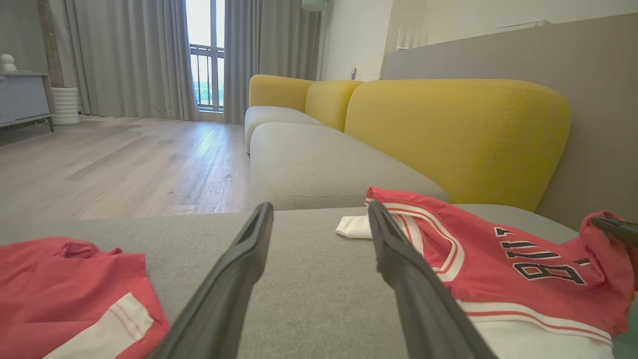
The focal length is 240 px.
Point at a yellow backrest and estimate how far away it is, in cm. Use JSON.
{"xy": [477, 131], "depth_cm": 70.4}
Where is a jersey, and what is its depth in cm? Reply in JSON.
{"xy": [517, 277], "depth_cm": 28.0}
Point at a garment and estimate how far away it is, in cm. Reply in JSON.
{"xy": [80, 308], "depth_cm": 18.9}
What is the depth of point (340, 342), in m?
0.199
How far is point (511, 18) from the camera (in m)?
1.146
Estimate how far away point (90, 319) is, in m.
0.185
